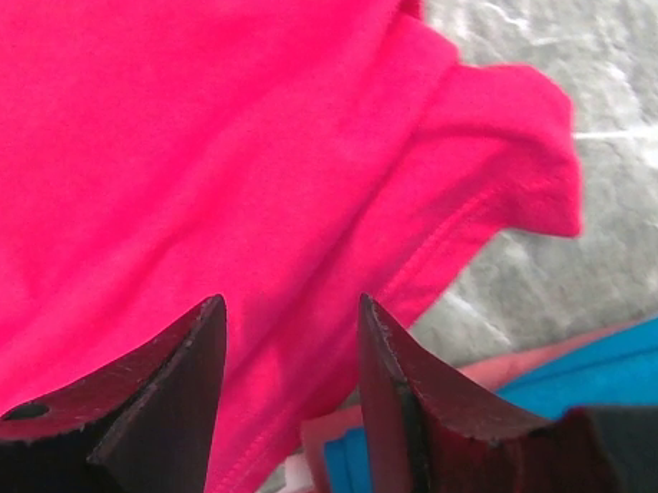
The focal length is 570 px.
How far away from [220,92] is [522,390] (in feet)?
0.434

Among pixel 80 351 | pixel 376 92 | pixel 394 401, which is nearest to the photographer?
pixel 394 401

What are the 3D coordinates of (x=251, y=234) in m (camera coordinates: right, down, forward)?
(-0.023, -0.004, 0.165)

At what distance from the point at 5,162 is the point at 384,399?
140mm

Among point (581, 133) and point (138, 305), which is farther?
point (581, 133)

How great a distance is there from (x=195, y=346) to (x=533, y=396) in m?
0.115

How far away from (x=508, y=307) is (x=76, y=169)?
0.157 metres

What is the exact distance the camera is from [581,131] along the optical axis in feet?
0.652

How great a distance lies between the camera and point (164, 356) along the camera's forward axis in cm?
10.1

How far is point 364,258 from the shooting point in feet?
0.589

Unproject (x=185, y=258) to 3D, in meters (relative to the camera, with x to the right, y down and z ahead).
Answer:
(-0.043, 0.004, 0.169)

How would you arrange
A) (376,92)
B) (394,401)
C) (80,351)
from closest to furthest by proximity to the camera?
(394,401) < (376,92) < (80,351)

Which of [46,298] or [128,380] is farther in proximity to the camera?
[46,298]

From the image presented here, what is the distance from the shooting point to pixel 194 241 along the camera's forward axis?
168 mm

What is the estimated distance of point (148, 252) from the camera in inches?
6.56

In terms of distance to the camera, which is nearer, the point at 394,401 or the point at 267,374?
the point at 394,401

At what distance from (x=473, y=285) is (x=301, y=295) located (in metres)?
0.067

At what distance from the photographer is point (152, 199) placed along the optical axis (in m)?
0.169

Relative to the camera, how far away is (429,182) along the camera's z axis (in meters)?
0.174

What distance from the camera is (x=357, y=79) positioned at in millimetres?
153

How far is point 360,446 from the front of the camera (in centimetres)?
17.2

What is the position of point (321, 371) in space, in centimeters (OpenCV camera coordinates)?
(-0.3, 4.4, 19.6)

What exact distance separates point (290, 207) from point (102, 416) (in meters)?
0.096
